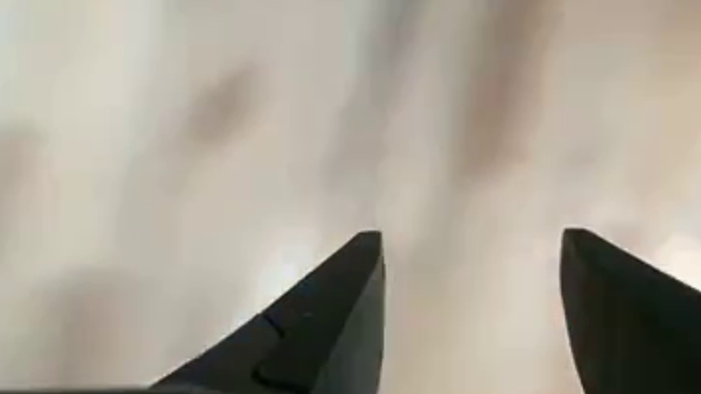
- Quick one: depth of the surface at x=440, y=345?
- 33.8 centimeters
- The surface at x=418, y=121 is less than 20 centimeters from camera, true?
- No
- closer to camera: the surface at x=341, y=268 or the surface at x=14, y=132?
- The surface at x=341, y=268
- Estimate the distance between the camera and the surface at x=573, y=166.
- 32.8 centimeters
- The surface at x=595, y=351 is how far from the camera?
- 8.9 centimeters
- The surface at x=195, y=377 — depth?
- 6.4 centimeters
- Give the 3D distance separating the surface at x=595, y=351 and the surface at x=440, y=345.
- 25.5 centimeters
